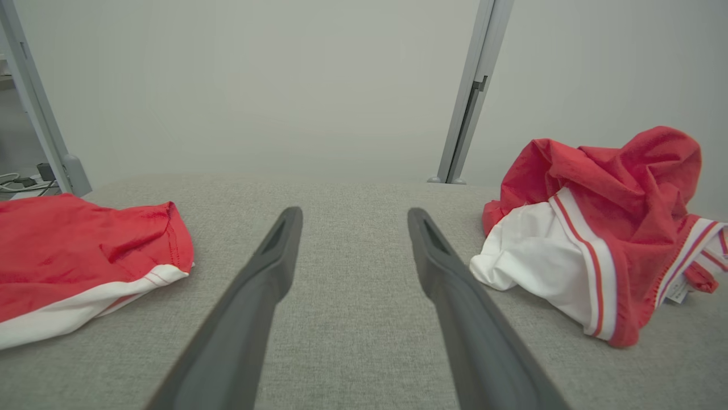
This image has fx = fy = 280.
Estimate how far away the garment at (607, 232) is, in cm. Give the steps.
Real span ≈ 16.5 cm
Edges: (567, 314), (659, 127)
Span in the image = √((659 − 567)² + (314 − 127)²) = 208 px
Distance = focal length × real span ÷ span in the image = 280 × 16.5 ÷ 208 = 22.2 cm
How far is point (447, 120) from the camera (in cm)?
68.8
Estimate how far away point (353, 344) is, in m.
0.195
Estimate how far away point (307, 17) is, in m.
0.570
